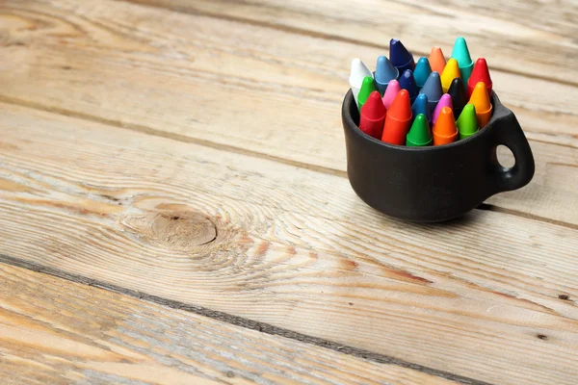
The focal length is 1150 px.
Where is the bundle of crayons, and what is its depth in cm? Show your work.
Location: (422, 96)
Edge pixels: (354, 98), (490, 94)
Size in pixels = √((490 − 354)² + (98 − 94)²) = 136 px
Physical size ≈ 5.7 cm
Depth = focal length × physical size / size in pixels = 1150 × 5.7 / 136 = 48.2 cm
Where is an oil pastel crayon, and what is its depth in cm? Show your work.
Location: (398, 119)
Edge pixels: (392, 143), (405, 89)
Size in pixels = √((405 − 392)² + (143 − 89)²) = 56 px
Physical size ≈ 2.3 cm
Depth = focal length × physical size / size in pixels = 1150 × 2.3 / 56 = 47.2 cm
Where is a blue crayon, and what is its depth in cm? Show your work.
Location: (384, 73)
Edge pixels: (382, 95), (385, 57)
Size in pixels = √((385 − 382)² + (95 − 57)²) = 38 px
Physical size ≈ 1.7 cm
Depth = focal length × physical size / size in pixels = 1150 × 1.7 / 38 = 51.4 cm
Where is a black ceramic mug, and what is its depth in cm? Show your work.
Location: (435, 168)
Edge pixels: (347, 172), (532, 163)
Size in pixels = √((532 − 347)² + (172 − 163)²) = 185 px
Physical size ≈ 7.9 cm
Depth = focal length × physical size / size in pixels = 1150 × 7.9 / 185 = 49.1 cm
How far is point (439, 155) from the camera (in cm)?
48.0
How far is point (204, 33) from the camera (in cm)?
67.1
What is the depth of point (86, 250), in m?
0.52
